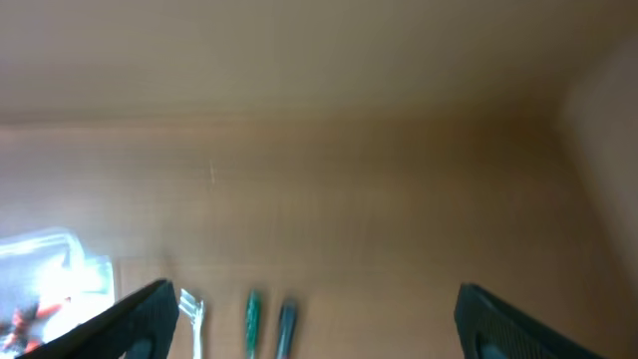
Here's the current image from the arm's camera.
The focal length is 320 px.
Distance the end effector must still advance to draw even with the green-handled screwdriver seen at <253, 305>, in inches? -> approx. 9.0 inches
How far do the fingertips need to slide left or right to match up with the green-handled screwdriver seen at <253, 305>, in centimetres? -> left by 7.9 centimetres
